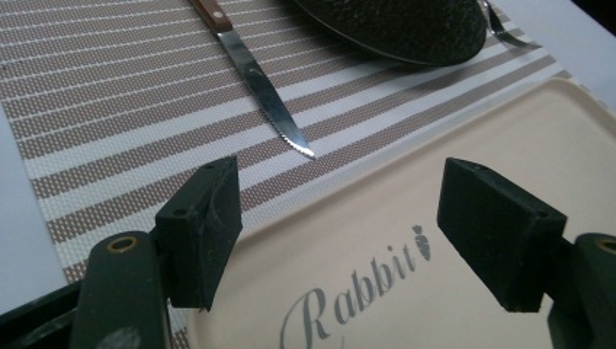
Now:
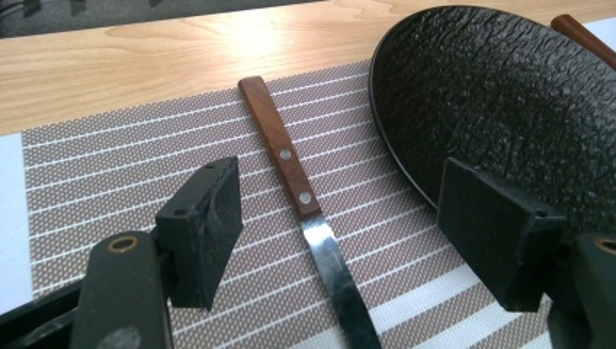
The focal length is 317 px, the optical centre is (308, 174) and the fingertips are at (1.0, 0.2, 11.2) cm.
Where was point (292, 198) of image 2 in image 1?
[208, 16]
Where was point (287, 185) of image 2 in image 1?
[204, 10]
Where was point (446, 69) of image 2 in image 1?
out of view
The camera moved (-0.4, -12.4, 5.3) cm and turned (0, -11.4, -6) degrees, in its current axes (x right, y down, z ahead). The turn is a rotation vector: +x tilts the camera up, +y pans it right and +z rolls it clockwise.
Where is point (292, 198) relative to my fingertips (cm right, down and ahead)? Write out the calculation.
Same point in image 1: (208, 16)
Lens distortion: small
Without the rotation = (208, 16) rotated by (0, 11.4, 6) degrees = (290, 16)
Parallax in y = 16 - 198 = -182 px
Pixels from centre = 16 - 174 = -158 px
Depth = (focal length * move down - pixels from centre * move ahead) / parallax = (317 * (-12.4) - (-158) * 5.3) / (-182) = (-3930.8 - (-837.4)) / (-182) = -3093.4 / (-182) = 17.0 cm
Right of the camera = (x - centre x) * depth / focal length = (292 - 308) * 17.0 / 317 = -0.9 cm
Down from the camera = (y - centre y) * depth / focal length = (198 - 174) * 17.0 / 317 = 1.3 cm
From the fingertips = (right, down, depth) - fingertips = (-0.9, 1.3, 17.0) - (1.0, 0.2, 11.2) = (-1.9, 1.1, 5.8) cm
Between the fingers? no
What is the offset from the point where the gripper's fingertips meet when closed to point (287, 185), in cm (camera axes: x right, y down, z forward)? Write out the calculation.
Same point in image 1: (204, 10)
Lens distortion: small
Without the rotation = (204, 10) rotated by (0, 11.4, 6) degrees = (287, 10)
Parallax in y = 10 - 185 = -175 px
Pixels from centre = 10 - 174 = -164 px
Depth = (focal length * move down - pixels from centre * move ahead) / parallax = (317 * (-12.4) - (-164) * 5.3) / (-175) = (-3930.8 - (-869.2)) / (-175) = -3061.6 / (-175) = 17.5 cm
Right of the camera = (x - centre x) * depth / focal length = (287 - 308) * 17.5 / 317 = -1.2 cm
Down from the camera = (y - centre y) * depth / focal length = (185 - 174) * 17.5 / 317 = 0.6 cm
From the fingertips = (right, down, depth) - fingertips = (-1.2, 0.6, 17.5) - (1.0, 0.2, 11.2) = (-2.2, 0.4, 6.3) cm
Between the fingers? no
